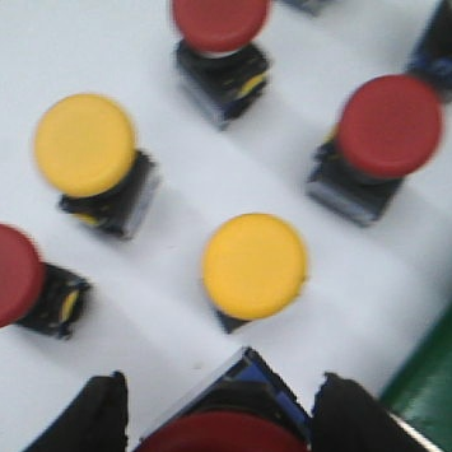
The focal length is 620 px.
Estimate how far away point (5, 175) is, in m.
0.307
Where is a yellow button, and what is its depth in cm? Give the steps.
Pixel: (84, 136)
Opposite edges: (85, 94), (85, 196)
Size in the image = 196 - 94 = 102 px
Physical size: about 3.8 cm
Depth = focal length * physical size / size in the image = 620 * 3.8 / 102 = 23.1 cm
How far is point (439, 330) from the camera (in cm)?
22.5
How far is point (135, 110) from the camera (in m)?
0.310
